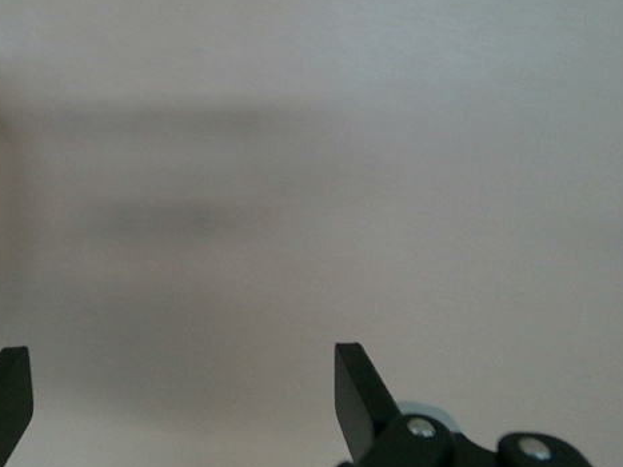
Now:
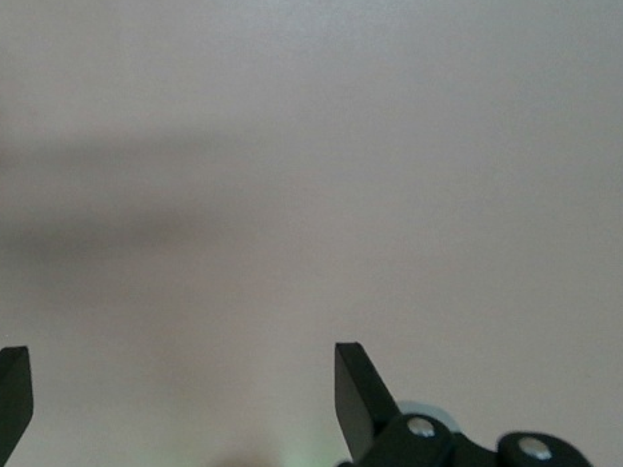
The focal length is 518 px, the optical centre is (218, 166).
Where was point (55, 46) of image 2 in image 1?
[118, 121]
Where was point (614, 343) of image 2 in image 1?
out of view
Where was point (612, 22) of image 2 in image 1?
out of view
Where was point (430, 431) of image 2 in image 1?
on the gripper
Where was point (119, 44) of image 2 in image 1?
[193, 128]
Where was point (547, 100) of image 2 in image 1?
out of view
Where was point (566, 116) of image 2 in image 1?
out of view
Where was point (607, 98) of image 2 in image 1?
out of view
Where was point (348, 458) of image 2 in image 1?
on the gripper
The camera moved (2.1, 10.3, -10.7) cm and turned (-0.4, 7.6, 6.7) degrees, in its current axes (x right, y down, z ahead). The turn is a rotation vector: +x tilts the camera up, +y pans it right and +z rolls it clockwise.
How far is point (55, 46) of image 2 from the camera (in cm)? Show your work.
Same point in image 1: (118, 121)
Lens distortion: small
Corrected for the turn = (118, 121) rotated by (0.4, -7.6, -6.7) degrees = (39, 132)
Disparity in y = 132 - 46 = 86 px
Pixels from centre = 132 - 166 = -34 px
Depth = (focal length * move down - pixels from centre * move ahead) / disparity = (518 * 10.3 - (-34) * (-10.7)) / 86 = (5335.4 - 363.8) / 86 = 4971.6 / 86 = 57.8 cm
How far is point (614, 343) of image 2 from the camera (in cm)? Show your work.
Same point in image 1: out of view, so can't triangulate
Depth ~ 62.0 cm
